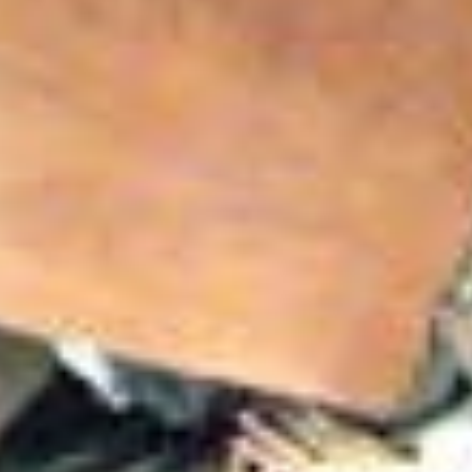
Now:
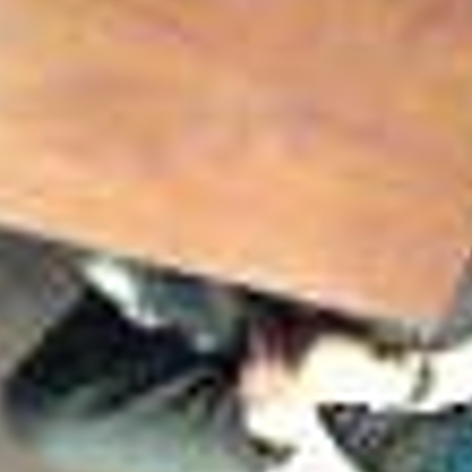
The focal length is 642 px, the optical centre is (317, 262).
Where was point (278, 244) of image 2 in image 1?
[232, 335]
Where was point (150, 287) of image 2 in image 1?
[117, 369]
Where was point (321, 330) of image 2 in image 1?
[284, 415]
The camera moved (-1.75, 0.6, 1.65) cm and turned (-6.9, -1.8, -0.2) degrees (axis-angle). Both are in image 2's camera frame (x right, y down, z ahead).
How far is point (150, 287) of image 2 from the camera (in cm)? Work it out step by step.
In image 1: (117, 369)
Lens distortion: too large to triangulate
Estimated depth ≈ 105.5 cm
